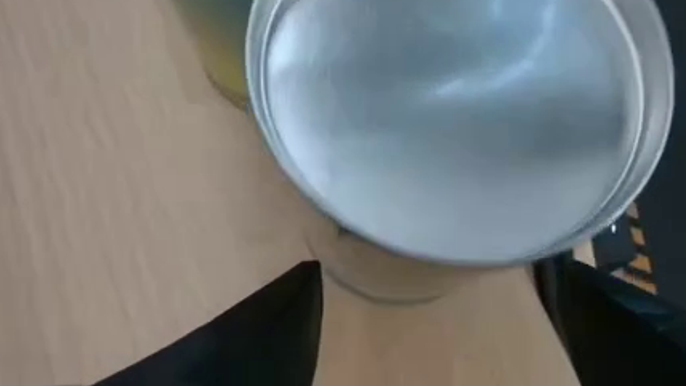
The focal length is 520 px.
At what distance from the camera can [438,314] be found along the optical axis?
16.4 centimetres

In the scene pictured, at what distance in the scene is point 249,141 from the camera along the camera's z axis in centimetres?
17.9

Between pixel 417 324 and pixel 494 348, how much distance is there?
26 mm

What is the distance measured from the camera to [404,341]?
162mm

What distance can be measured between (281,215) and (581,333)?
0.105 meters

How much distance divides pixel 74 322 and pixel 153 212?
0.130 feet

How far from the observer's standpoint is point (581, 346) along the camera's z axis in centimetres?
9.2

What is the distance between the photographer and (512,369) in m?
0.159

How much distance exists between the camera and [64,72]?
0.612ft

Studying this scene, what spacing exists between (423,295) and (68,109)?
0.134 m

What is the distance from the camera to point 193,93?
0.604ft

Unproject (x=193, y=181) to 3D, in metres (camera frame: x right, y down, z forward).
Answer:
(-0.049, -0.004, 0.176)

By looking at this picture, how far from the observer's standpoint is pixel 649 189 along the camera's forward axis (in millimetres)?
1193

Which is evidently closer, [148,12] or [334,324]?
[334,324]

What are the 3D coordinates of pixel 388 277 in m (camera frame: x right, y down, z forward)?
(0.015, 0.027, 0.167)

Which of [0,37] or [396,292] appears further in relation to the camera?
[0,37]

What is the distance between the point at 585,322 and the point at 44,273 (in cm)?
15.7

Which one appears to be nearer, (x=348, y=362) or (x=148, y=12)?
(x=348, y=362)

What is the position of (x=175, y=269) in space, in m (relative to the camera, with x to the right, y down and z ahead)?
(-0.052, 0.024, 0.169)

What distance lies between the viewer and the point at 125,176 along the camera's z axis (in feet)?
0.580

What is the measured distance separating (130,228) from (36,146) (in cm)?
4.3
